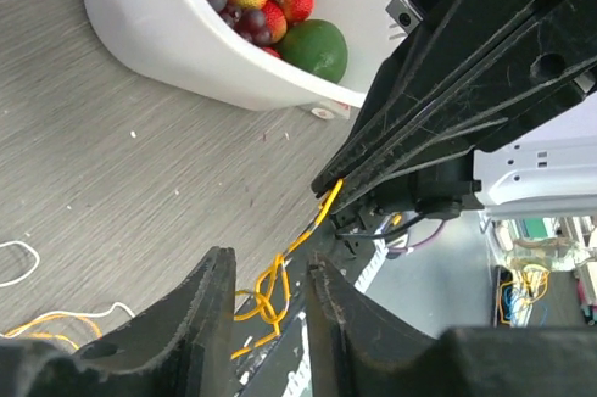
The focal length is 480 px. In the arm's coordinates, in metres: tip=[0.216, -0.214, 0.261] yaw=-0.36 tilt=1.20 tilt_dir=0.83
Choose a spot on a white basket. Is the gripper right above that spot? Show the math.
White basket: pixel (151, 16)
Where the gripper would land: (18, 265)
Offset right in the picture ≈ 0.037 m
Offset up in the picture ≈ 0.157 m
Picture right, in the arm's axes = (cos(yaw), sin(yaw)) = (cos(-0.36), sin(-0.36)) = (0.936, -0.352)
Picture up, in the arm's axes = (-sin(yaw), cos(yaw)) = (0.352, 0.936)
Move = offset right * picture right + offset up * picture up = 0.037 * (0.936, -0.352) + 0.157 * (0.352, 0.936) = (0.090, 0.134) m
Target = tip + move = (0.216, -0.214) + (0.090, 0.134) = (0.306, -0.080) m
Length of the move = sqrt(0.090^2 + 0.134^2) = 0.161 m
Lined up (within 0.02 m)? 0.161 >= 0.02, so no
